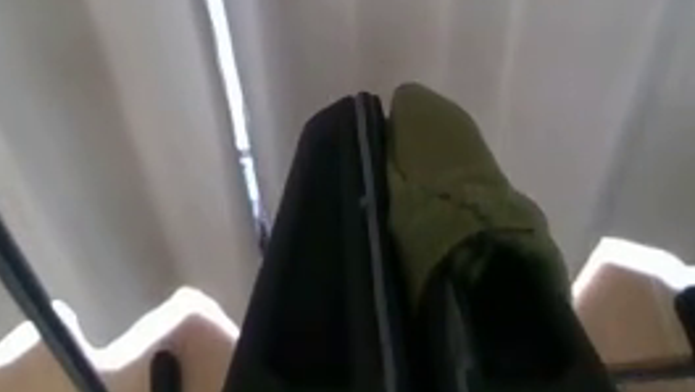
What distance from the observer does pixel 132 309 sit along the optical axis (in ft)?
3.756

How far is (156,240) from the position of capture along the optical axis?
3.268 feet

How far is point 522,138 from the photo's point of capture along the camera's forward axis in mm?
905

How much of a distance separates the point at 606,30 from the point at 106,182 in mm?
516

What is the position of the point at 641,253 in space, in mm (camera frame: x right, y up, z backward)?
(383, -74, -1149)

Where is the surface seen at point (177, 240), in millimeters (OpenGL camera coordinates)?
(-202, -51, -1005)

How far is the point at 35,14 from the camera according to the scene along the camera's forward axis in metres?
0.684

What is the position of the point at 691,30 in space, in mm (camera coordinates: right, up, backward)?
(308, 151, -781)

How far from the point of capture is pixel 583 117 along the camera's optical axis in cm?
88.7

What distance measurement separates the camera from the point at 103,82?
762 mm

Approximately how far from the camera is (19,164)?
33.84 inches

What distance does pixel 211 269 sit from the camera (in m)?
1.077

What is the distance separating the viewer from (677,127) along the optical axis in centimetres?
89.6
